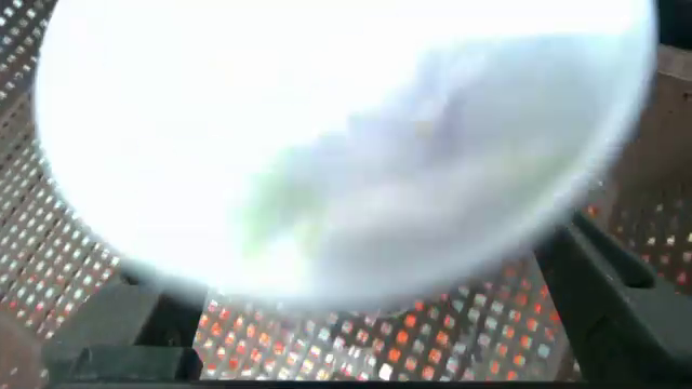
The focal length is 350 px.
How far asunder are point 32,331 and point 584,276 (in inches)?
12.59

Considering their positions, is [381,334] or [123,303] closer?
[123,303]

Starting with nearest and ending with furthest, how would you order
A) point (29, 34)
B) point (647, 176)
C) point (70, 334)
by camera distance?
point (70, 334), point (647, 176), point (29, 34)

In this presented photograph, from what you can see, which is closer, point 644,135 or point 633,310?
point 633,310

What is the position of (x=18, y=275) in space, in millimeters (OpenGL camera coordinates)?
(-234, -54, -254)

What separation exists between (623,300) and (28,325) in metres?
0.328

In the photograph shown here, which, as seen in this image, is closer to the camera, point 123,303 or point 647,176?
point 123,303

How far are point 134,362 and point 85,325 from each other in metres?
0.015

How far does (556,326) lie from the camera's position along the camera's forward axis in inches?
7.99

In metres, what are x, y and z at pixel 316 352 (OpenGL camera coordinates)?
(-0.018, -0.093, -0.216)

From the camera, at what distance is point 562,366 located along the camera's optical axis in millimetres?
197

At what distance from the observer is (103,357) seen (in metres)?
0.067

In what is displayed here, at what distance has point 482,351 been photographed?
0.672ft

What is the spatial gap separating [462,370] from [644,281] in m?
0.147

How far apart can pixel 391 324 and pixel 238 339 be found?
96 mm

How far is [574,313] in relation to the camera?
92mm

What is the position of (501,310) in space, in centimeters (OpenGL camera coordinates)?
(9.1, -6.5, -21.0)

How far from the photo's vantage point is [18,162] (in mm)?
274

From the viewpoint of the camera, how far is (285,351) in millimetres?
218

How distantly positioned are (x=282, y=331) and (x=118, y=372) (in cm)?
16.5

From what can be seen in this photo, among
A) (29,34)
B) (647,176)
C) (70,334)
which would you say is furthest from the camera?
(29,34)

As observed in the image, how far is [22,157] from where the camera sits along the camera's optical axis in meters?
0.275

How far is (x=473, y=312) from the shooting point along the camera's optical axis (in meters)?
0.212
